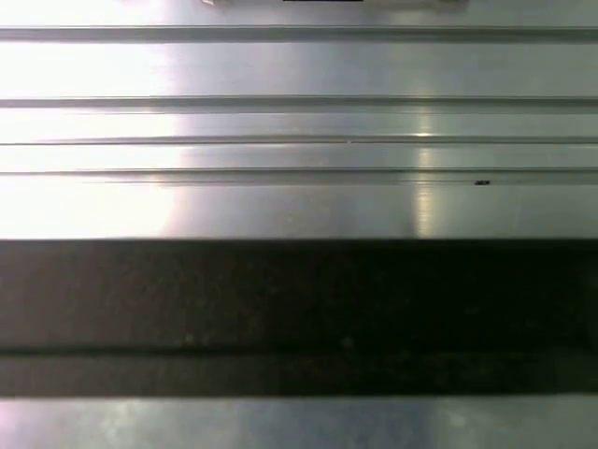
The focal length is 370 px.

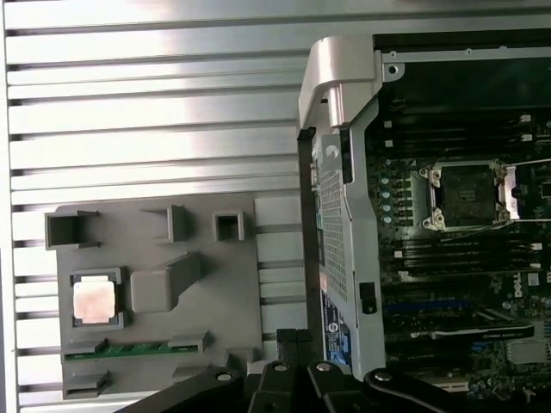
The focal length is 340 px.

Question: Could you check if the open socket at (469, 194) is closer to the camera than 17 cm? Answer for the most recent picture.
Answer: no

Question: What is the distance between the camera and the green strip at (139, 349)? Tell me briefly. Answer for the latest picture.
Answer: About 35.3 cm.

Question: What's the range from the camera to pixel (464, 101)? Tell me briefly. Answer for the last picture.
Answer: I'd estimate 34.0 cm.

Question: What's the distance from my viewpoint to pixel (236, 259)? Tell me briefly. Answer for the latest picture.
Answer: Depth: 37.6 cm.

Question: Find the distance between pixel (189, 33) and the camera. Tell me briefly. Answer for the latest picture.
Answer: 38.8 cm or so.

